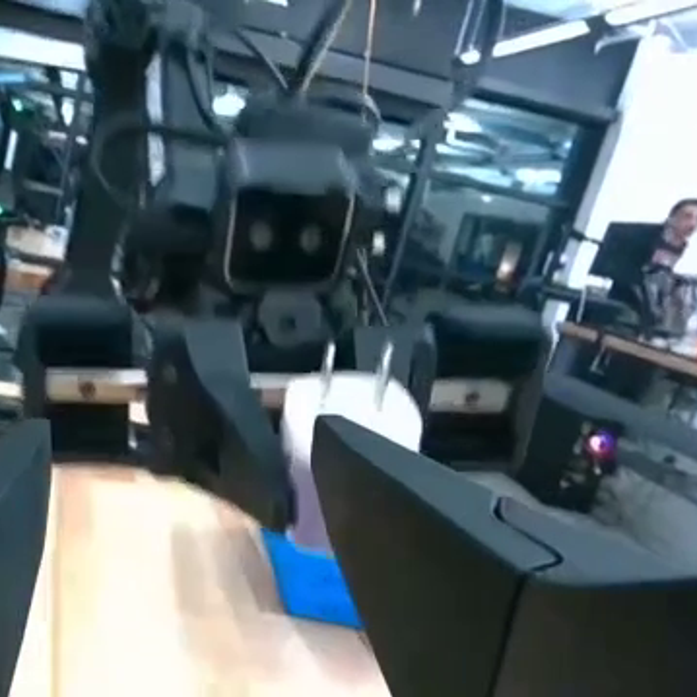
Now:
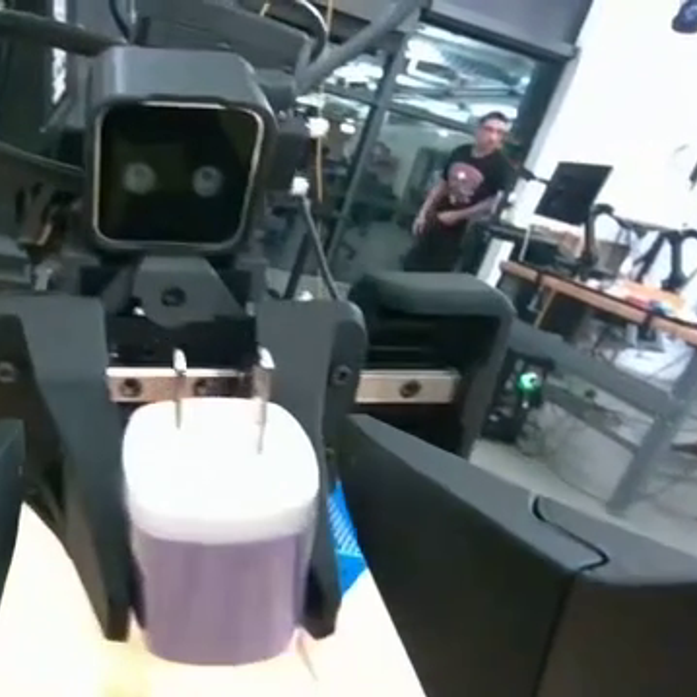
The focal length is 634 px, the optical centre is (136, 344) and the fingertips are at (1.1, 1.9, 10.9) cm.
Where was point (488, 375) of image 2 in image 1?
[533, 388]
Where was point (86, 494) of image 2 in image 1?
[245, 446]
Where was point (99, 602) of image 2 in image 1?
[266, 510]
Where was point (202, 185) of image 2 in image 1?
[307, 242]
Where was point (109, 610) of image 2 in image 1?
[274, 513]
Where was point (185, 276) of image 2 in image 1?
[296, 308]
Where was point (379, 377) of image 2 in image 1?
[447, 388]
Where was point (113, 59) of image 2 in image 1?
[238, 152]
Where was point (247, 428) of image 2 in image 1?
[371, 387]
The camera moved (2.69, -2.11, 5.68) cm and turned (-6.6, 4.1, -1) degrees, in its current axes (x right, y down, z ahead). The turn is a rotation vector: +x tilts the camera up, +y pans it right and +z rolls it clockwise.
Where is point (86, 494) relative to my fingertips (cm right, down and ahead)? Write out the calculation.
In image 1: (245, 446)
Lens distortion: small
Corrected for the turn = (245, 446) rotated by (6.6, -4.1, 1) degrees = (197, 373)
Shift in y = 373 - 494 = -121 px
Pixels from centre = 373 - 344 = 29 px
Depth = (focal length * move down - pixels from centre * move ahead) / shift = (634 * (-2.11) - 29 * 5.68) / (-121) = (-1337.74 - 164.72) / (-121) = -1502.46 / (-121) = 12.4 cm
Right of the camera = (x - centre x) * depth / focal length = (86 - 136) * 12.4 / 634 = -1.0 cm
Down from the camera = (y - centre y) * depth / focal length = (494 - 344) * 12.4 / 634 = 2.9 cm
From the fingertips = (right, down, depth) - fingertips = (-1.0, 2.9, 12.4) - (1.1, 1.9, 10.9) = (-2.1, 1.0, 1.5) cm
Would closing now pinch that exact spot? maybe
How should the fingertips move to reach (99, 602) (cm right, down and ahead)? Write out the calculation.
In image 1: (266, 510)
Lens distortion: small
Corrected for the turn = (266, 510) rotated by (6.6, -4.1, 1) degrees = (215, 434)
Shift in y = 434 - 602 = -168 px
Pixels from centre = 434 - 344 = 90 px
Depth = (focal length * move down - pixels from centre * move ahead) / shift = (634 * (-2.11) - 90 * 5.68) / (-168) = (-1337.74 - 511.2) / (-168) = -1848.94 / (-168) = 11.0 cm
Right of the camera = (x - centre x) * depth / focal length = (99 - 136) * 11.0 / 634 = -0.6 cm
Down from the camera = (y - centre y) * depth / focal length = (602 - 344) * 11.0 / 634 = 4.5 cm
From the fingertips = (right, down, depth) - fingertips = (-0.6, 4.5, 11.0) - (1.1, 1.9, 10.9) = (-1.7, 2.6, 0.1) cm
Would closing now pinch that exact spot? no
